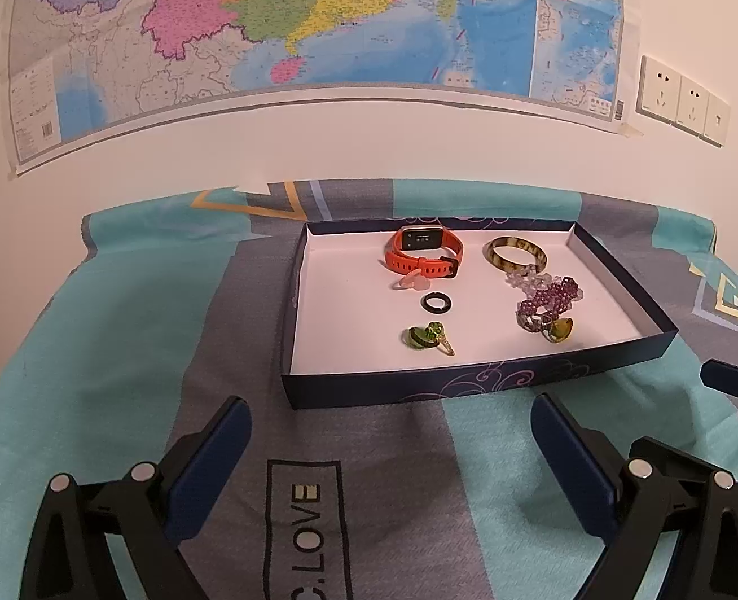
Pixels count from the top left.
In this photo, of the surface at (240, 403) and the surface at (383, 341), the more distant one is the surface at (383, 341).
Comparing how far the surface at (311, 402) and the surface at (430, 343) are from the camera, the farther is the surface at (430, 343).
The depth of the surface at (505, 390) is 205mm.
